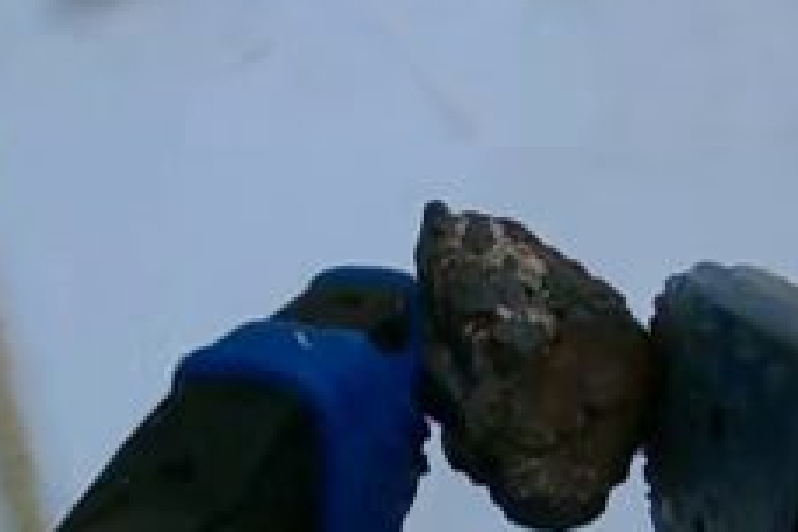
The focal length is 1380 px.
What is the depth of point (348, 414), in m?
0.115
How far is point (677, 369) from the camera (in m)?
0.131
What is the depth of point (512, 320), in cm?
12.6
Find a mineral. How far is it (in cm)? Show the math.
Pixel: (533, 369)
Endpoints: (533, 232), (533, 526)
Apparent size = 526 − 232 = 294 px
Actual size ≈ 2.8 cm
Distance = focal length × actual size / apparent size = 1380 × 2.8 / 294 = 13.1 cm
